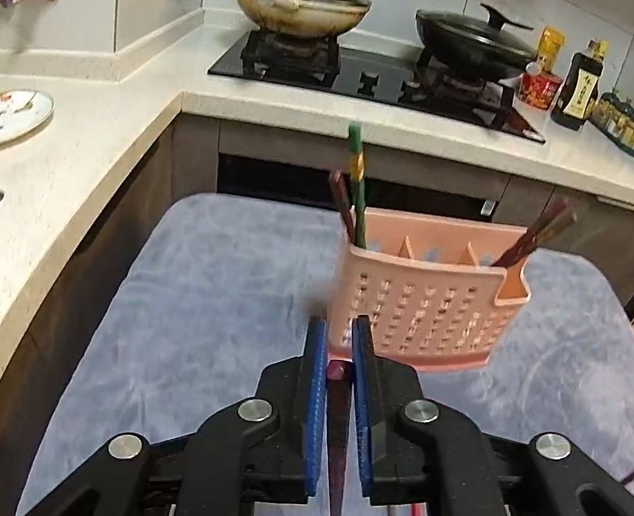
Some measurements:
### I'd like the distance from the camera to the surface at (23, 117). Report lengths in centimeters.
51.8 cm.

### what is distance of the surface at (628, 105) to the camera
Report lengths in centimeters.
Estimated at 99.7 cm.

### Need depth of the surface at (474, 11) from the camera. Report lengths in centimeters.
The camera is 106.8 cm from the surface at (474, 11).

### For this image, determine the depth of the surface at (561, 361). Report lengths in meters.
0.440 m.

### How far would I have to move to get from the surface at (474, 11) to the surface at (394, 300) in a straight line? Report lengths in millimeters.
The distance is about 1135 mm.

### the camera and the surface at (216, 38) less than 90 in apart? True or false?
true

